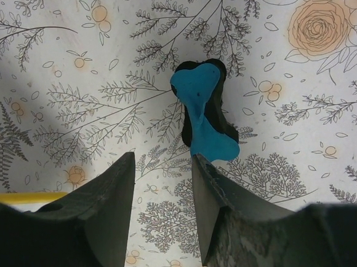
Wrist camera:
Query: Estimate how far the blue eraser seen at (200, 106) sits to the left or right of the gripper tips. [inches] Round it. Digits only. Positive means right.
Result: +1
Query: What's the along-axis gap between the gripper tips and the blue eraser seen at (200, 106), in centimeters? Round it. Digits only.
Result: 5
